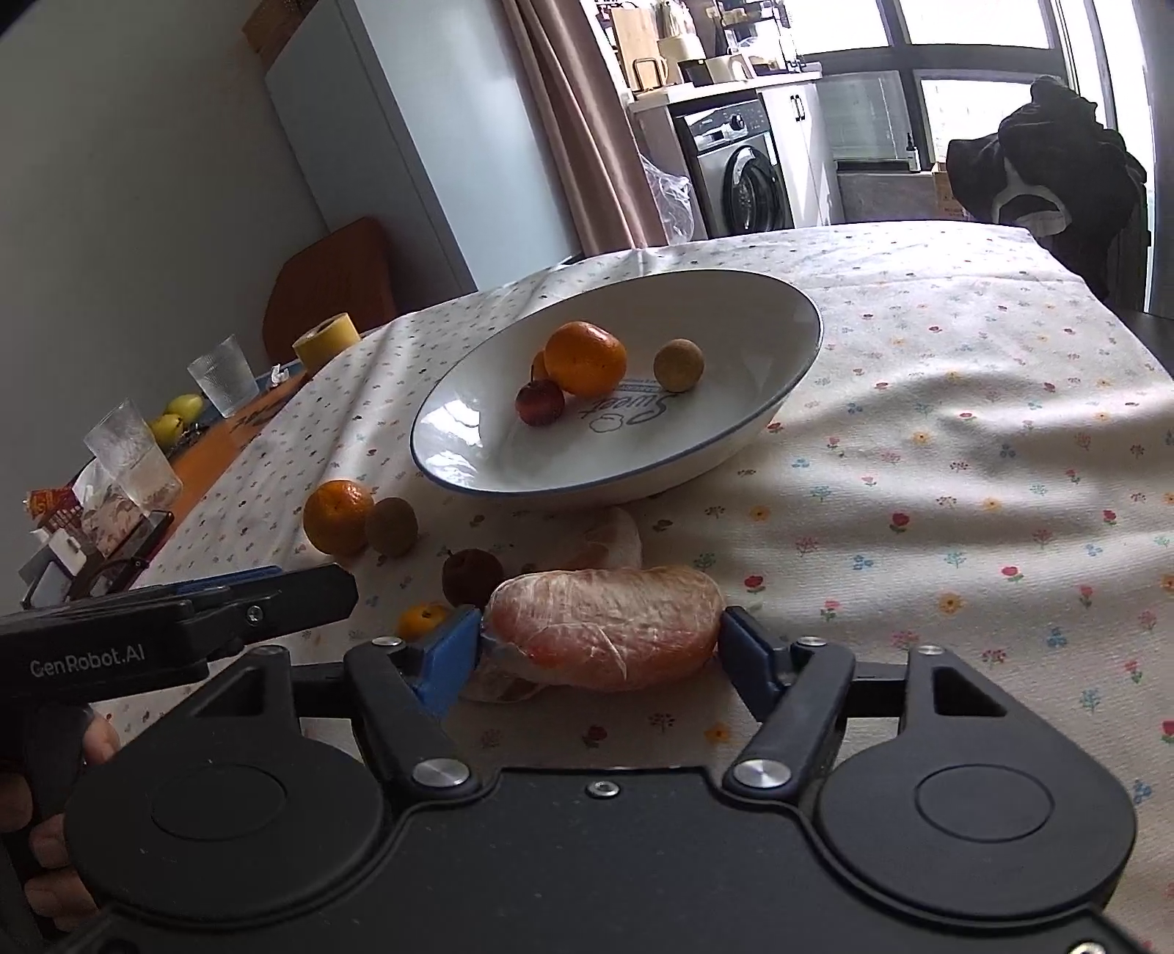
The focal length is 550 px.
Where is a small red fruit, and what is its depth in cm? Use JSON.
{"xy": [539, 402], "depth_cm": 28.3}
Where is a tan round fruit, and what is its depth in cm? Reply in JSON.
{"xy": [678, 364], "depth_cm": 26.3}
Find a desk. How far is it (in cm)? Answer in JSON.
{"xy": [954, 478], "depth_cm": 17.5}
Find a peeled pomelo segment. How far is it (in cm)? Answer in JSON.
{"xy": [604, 624], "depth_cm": 14.7}
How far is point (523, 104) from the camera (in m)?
1.015
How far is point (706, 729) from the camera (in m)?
0.141
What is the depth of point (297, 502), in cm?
33.5
